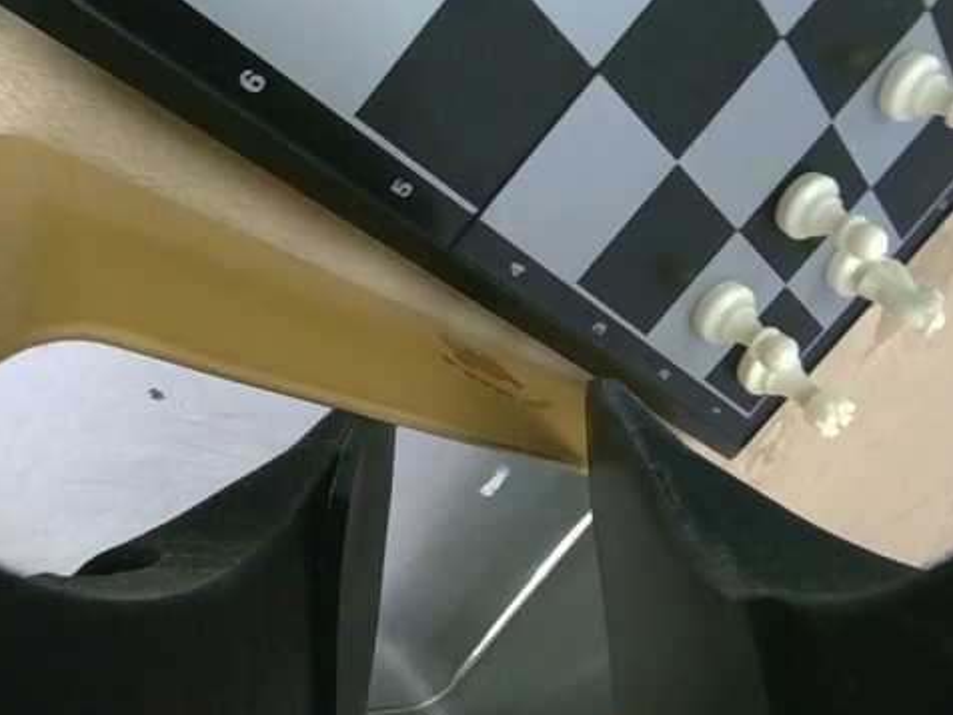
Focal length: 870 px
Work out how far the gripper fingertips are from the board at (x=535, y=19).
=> 0.061 metres.
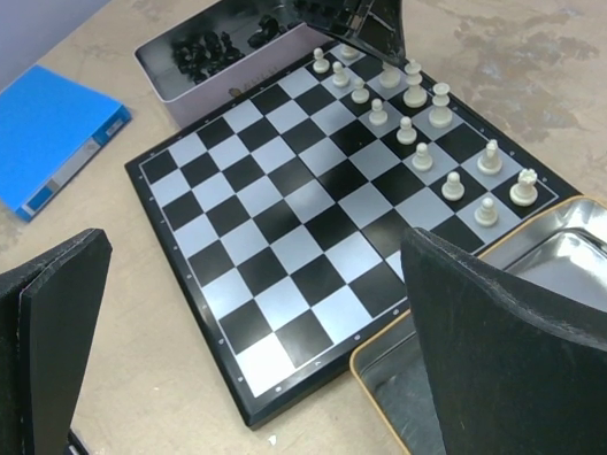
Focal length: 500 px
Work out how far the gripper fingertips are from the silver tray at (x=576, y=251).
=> 0.293 metres.
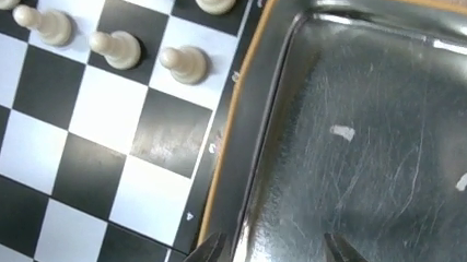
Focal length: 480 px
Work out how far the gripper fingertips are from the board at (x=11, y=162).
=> 0.149 metres.
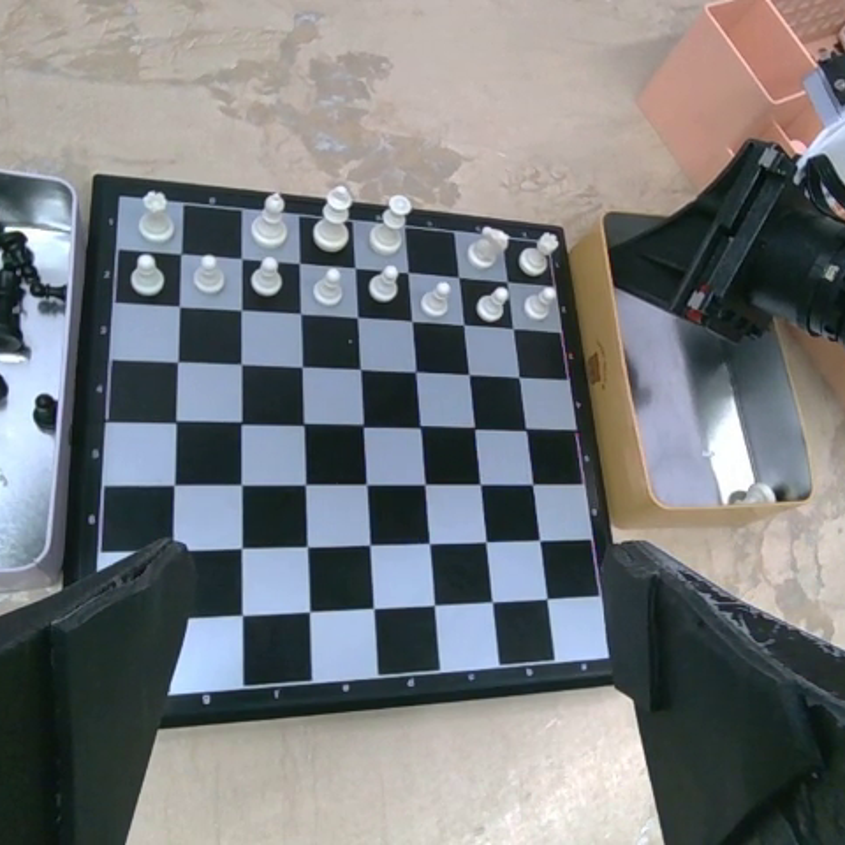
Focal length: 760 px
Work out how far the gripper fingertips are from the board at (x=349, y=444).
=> 0.252 metres.
